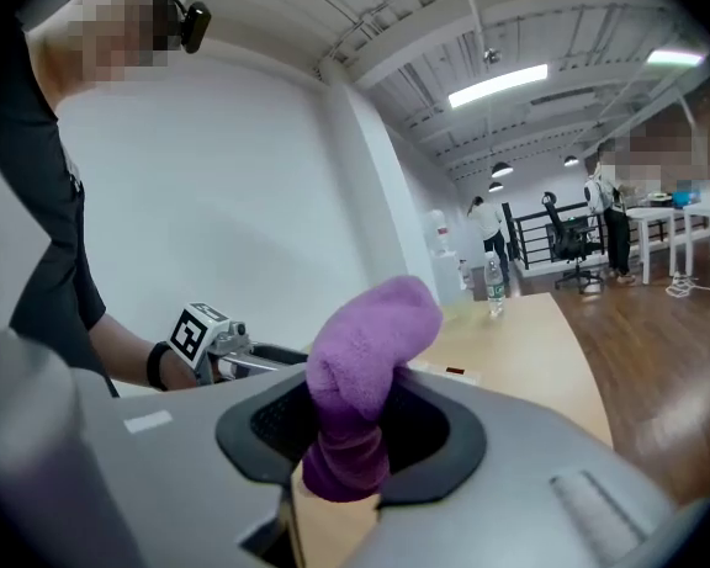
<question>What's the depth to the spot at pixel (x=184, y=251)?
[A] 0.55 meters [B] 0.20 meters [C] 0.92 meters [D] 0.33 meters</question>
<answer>A</answer>
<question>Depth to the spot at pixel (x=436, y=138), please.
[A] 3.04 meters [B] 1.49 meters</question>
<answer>A</answer>
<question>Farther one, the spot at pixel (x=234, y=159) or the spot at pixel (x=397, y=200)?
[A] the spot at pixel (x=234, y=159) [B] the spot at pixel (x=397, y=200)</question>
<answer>B</answer>
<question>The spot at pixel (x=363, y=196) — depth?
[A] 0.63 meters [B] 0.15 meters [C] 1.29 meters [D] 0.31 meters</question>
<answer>C</answer>
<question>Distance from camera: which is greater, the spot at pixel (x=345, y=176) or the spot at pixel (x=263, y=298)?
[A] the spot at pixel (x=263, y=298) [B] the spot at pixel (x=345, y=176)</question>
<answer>B</answer>
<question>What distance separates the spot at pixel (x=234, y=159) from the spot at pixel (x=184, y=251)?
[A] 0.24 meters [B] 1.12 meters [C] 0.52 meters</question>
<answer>C</answer>
